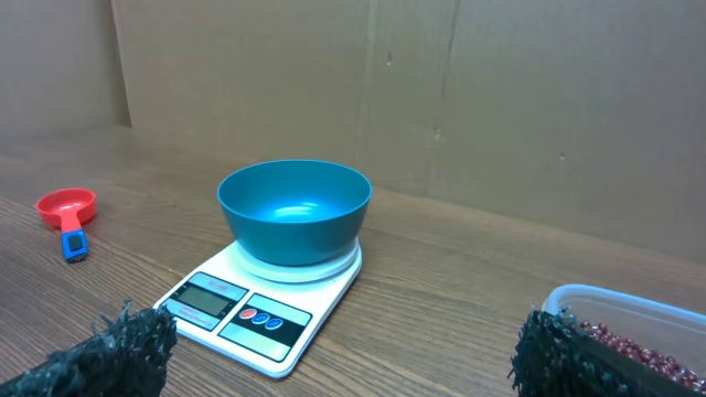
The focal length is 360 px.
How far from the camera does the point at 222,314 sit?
0.329 meters

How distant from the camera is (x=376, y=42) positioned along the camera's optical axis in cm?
59.6

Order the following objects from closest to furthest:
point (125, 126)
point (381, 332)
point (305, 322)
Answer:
point (305, 322) → point (381, 332) → point (125, 126)

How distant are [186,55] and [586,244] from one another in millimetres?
841

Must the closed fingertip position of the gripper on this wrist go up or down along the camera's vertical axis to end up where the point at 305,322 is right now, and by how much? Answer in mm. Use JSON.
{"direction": "down", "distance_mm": 78}

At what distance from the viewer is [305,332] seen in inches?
12.31

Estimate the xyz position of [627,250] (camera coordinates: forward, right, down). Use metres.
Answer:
(0.509, 0.397, 0.077)

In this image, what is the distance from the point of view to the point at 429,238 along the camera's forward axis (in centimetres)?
51.0

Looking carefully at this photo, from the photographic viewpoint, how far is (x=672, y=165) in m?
0.473

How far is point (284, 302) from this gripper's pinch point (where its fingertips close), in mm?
264

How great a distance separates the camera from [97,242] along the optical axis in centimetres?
45.7

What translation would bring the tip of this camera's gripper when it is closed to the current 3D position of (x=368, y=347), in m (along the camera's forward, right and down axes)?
(0.230, 0.017, 0.103)

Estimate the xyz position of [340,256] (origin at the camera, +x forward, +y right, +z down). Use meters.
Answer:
(0.381, -0.011, 0.063)

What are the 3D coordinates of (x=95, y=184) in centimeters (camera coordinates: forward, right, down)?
(61.5, -44.2, -2.1)

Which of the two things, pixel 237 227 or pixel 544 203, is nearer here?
pixel 237 227

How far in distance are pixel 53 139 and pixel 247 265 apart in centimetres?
78.0

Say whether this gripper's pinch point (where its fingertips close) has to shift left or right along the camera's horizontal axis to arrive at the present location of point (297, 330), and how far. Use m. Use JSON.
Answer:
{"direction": "left", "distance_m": 0.046}

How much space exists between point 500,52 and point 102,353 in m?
0.579

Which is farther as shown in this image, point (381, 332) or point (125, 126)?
point (125, 126)

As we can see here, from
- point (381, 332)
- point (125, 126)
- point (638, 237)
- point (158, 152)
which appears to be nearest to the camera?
point (381, 332)

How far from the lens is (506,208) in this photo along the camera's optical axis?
23.29 inches

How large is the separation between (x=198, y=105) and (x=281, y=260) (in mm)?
609

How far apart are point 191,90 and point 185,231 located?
44.9cm

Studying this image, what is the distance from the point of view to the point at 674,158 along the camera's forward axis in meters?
0.470

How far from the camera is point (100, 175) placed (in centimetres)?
65.1

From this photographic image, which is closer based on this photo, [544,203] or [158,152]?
[544,203]

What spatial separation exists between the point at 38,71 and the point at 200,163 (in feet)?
1.473
